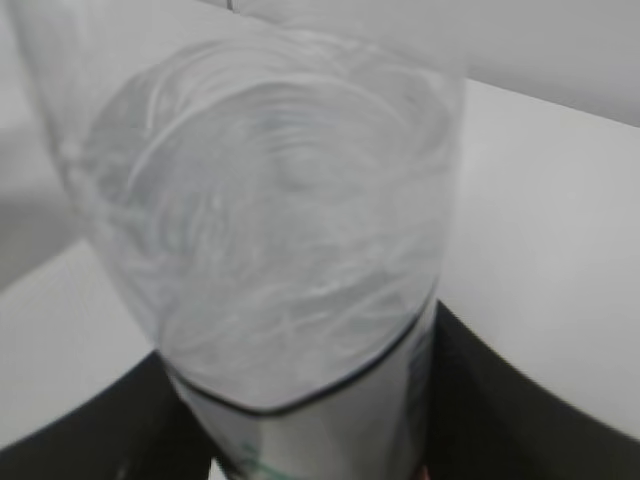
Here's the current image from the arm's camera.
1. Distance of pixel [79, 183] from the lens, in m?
0.293
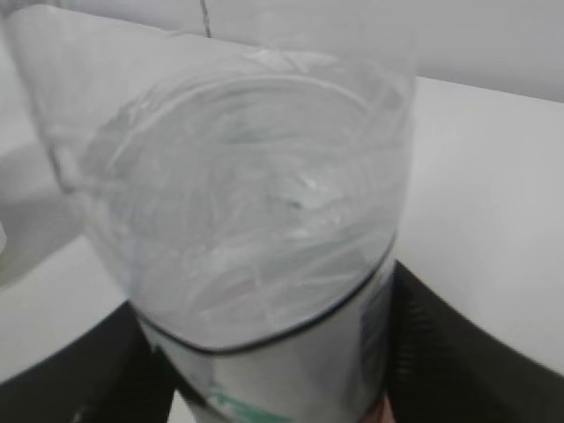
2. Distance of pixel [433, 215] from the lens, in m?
0.249
